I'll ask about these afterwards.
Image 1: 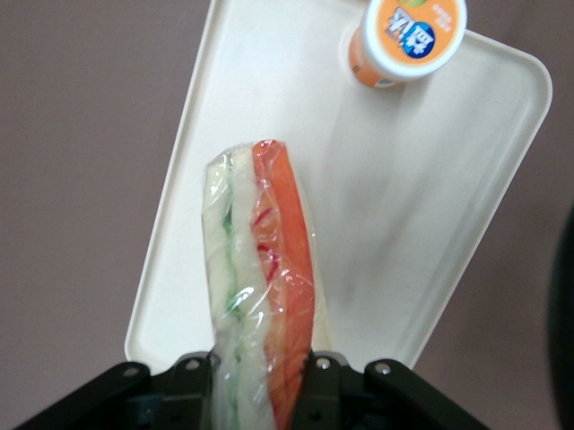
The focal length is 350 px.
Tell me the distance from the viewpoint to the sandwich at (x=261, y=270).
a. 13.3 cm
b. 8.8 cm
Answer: a. 13.3 cm
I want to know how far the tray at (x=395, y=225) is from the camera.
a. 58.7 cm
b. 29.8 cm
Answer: b. 29.8 cm
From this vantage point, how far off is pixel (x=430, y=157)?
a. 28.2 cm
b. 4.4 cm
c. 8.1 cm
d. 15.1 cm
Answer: a. 28.2 cm
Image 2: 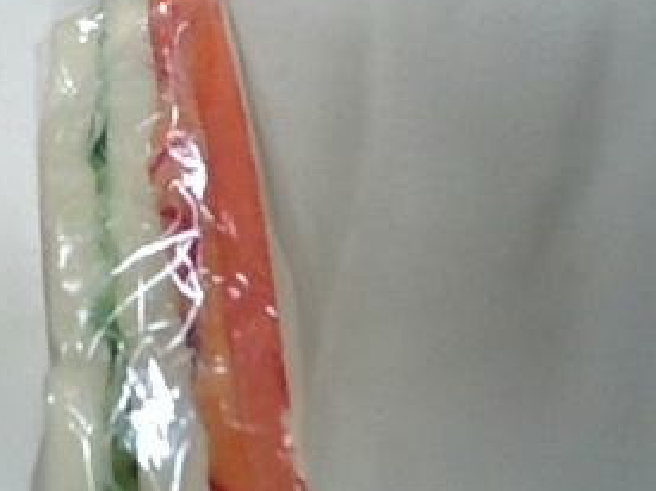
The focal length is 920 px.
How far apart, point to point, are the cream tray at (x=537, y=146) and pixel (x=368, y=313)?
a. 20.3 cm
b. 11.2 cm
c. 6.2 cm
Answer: c. 6.2 cm
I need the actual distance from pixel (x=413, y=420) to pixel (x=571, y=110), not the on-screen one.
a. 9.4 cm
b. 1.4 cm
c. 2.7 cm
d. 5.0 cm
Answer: a. 9.4 cm
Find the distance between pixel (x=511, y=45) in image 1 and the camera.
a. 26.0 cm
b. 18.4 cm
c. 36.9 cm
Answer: a. 26.0 cm
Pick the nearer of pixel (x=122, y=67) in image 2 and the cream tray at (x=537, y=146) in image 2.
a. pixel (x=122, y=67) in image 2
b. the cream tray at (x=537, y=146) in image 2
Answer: a. pixel (x=122, y=67) in image 2
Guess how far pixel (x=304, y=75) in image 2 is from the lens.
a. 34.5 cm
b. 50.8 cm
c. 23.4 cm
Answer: c. 23.4 cm
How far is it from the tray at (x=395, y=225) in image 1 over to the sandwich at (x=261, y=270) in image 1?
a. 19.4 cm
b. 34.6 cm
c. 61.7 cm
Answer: a. 19.4 cm
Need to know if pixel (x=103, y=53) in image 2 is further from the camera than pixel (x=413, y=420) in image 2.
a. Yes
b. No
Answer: b. No
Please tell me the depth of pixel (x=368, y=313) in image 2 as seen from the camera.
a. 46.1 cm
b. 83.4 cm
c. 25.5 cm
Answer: c. 25.5 cm
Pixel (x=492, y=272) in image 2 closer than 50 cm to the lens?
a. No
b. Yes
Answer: b. Yes
